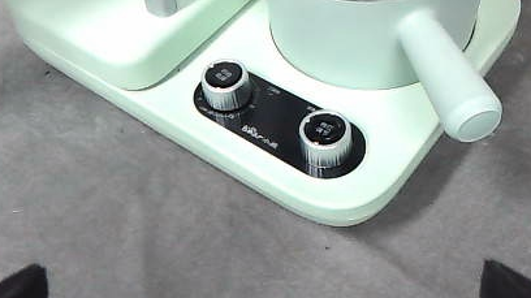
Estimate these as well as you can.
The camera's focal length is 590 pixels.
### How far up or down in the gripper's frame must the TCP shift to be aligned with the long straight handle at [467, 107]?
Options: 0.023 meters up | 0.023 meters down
0.023 meters down

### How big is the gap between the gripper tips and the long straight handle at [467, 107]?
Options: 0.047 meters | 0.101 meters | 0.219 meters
0.219 meters

